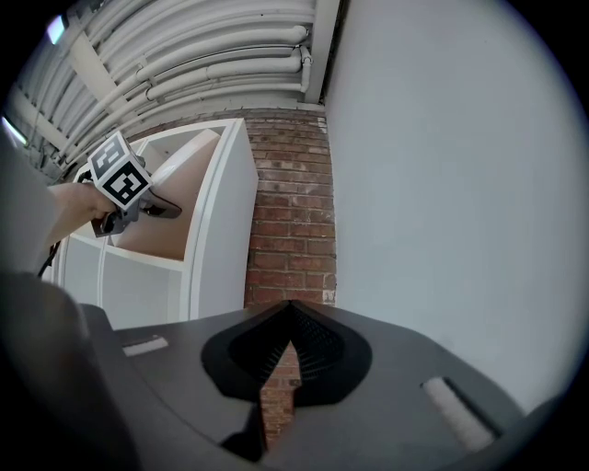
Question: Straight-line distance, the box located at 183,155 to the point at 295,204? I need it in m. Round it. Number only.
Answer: 0.40

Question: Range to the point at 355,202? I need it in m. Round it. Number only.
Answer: 0.38

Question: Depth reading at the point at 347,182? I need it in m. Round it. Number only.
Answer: 0.43

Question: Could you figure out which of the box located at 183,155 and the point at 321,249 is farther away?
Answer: point at 321,249

